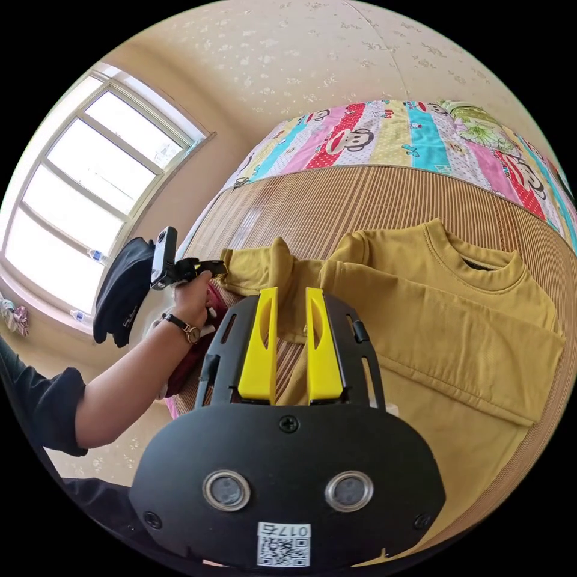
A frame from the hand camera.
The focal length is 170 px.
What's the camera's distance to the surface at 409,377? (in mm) approximately 173 mm
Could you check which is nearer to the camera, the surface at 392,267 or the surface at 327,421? the surface at 327,421
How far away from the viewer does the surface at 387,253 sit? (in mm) approximately 245 mm
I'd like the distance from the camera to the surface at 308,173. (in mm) approximately 458 mm
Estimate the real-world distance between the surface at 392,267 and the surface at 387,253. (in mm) approximately 27 mm
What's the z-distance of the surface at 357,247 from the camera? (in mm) approximately 242 mm
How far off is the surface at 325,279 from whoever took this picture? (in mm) approximately 218 mm
